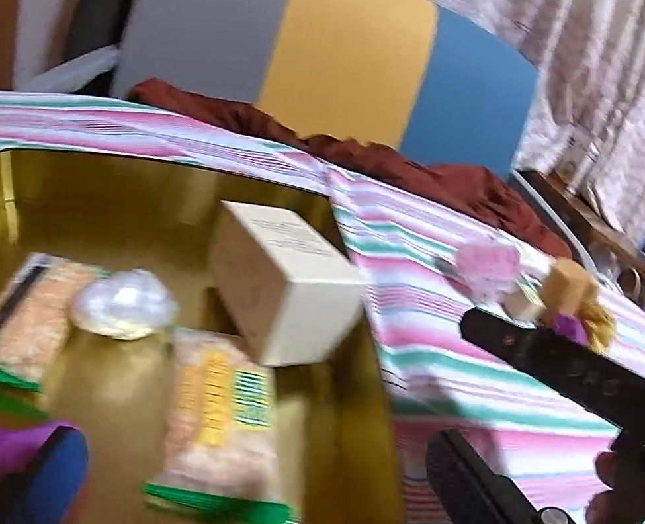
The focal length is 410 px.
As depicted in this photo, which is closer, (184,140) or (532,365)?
(532,365)

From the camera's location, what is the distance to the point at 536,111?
123.6cm

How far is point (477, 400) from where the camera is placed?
28.0 centimetres

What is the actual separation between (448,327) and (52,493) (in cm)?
32.0

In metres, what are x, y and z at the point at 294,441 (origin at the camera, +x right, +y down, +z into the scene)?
(-0.013, 0.096, 0.203)

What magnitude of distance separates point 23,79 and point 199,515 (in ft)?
5.126

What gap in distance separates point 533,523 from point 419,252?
1.208 feet

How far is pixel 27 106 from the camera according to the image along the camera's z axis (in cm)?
42.5

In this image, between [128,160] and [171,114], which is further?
[171,114]

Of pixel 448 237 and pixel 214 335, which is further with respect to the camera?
pixel 448 237

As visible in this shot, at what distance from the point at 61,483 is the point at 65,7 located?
4.867 feet

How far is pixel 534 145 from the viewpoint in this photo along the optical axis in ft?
4.220

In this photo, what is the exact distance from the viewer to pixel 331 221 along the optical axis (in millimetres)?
303

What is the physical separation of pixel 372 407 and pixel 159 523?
0.113 metres

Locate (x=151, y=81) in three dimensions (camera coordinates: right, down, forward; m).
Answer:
(-0.245, -0.284, 0.535)

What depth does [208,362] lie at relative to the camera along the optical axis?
193 millimetres

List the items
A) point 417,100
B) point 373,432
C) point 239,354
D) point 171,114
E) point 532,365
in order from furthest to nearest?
point 417,100, point 171,114, point 239,354, point 373,432, point 532,365

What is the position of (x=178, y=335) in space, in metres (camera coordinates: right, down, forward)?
(-0.079, 0.040, 0.211)

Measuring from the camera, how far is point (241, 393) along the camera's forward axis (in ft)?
0.607

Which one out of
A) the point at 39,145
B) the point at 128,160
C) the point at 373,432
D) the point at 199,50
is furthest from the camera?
the point at 199,50

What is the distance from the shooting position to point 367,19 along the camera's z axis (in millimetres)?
913

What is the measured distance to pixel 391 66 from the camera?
0.966 meters

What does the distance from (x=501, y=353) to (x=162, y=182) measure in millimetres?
264
